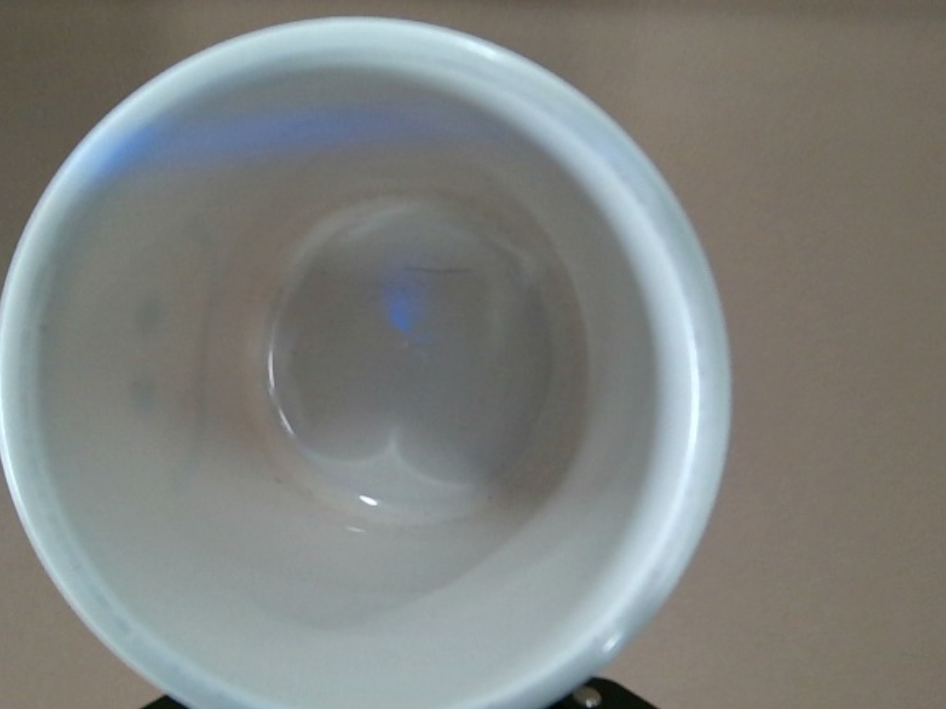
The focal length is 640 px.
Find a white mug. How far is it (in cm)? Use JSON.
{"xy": [362, 356], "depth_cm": 17.2}
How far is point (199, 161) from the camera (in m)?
0.100
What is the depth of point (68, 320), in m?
0.097
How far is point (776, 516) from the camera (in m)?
0.179
